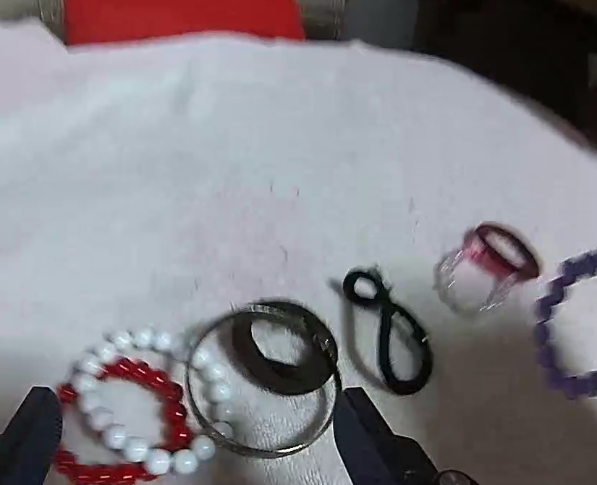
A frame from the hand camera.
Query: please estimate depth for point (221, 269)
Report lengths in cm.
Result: 21.7 cm
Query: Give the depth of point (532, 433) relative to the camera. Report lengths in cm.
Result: 17.0 cm
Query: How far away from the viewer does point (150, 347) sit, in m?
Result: 0.177 m
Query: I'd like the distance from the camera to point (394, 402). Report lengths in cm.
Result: 17.4 cm
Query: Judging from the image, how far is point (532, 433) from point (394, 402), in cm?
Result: 7.2 cm
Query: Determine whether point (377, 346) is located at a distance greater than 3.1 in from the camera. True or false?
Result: true
